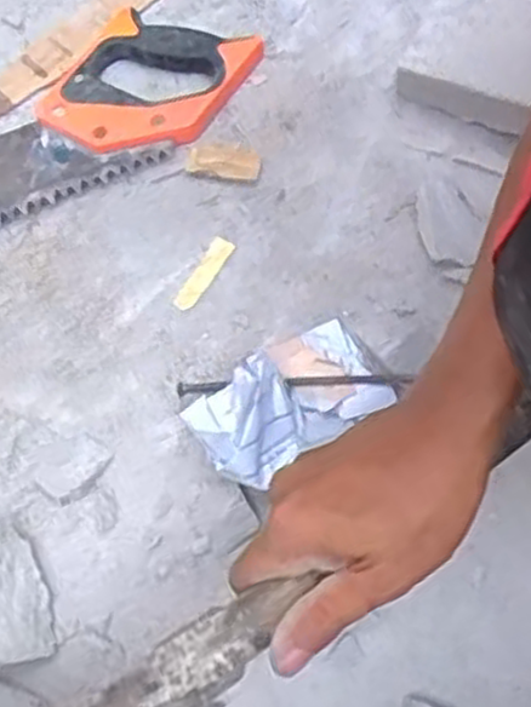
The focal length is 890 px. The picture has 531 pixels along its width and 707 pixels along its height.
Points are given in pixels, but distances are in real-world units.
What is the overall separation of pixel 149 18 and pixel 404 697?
1.721 ft

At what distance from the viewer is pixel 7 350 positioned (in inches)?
24.45

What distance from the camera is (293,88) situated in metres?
0.674

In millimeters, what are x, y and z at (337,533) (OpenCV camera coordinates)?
(33, 78, 409)

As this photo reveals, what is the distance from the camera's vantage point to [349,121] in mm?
656

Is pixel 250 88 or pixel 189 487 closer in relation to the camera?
pixel 189 487

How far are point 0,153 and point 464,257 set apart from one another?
34.8 centimetres

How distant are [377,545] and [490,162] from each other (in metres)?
0.350

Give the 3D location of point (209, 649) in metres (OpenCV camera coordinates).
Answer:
(-0.022, 0.123, 0.406)

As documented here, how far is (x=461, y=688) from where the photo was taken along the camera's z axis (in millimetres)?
541

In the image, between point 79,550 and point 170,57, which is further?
point 170,57

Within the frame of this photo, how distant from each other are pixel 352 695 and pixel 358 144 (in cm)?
36.4

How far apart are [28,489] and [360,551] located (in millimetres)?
261

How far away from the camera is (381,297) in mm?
613

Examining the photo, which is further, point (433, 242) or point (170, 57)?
point (170, 57)

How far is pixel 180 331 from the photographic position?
62.1cm

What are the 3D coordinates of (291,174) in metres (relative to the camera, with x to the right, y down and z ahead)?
(0.020, -0.133, 0.649)

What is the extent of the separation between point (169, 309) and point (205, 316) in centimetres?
2.6

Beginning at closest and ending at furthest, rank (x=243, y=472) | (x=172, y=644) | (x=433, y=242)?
(x=172, y=644)
(x=243, y=472)
(x=433, y=242)

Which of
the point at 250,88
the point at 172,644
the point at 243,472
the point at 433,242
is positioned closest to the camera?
the point at 172,644

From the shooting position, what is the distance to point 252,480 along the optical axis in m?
0.547

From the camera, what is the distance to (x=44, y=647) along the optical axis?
0.554 metres

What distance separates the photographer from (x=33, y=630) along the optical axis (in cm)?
54.5
